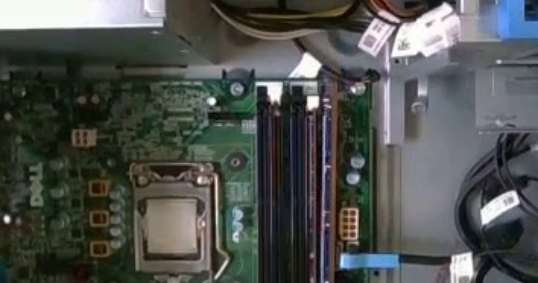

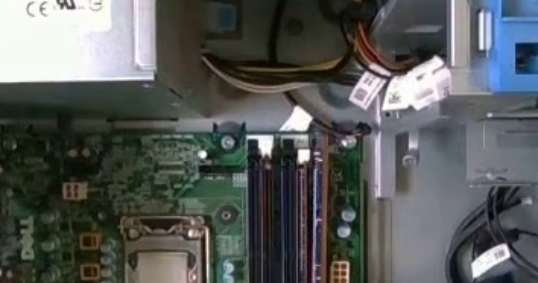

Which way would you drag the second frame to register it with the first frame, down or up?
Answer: Up
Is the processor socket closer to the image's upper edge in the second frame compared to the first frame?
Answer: No
